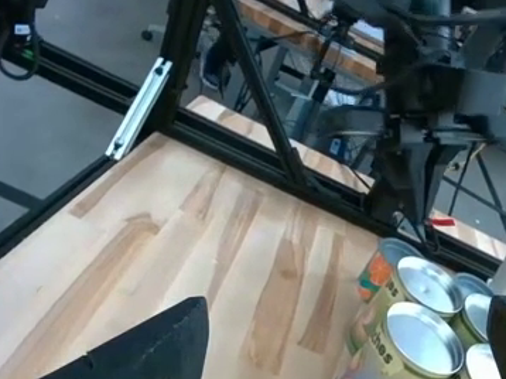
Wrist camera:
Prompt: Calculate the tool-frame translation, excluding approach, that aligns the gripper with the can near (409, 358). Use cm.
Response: Right 6 cm, down 14 cm

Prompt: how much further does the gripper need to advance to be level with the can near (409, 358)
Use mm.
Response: Around 183 mm

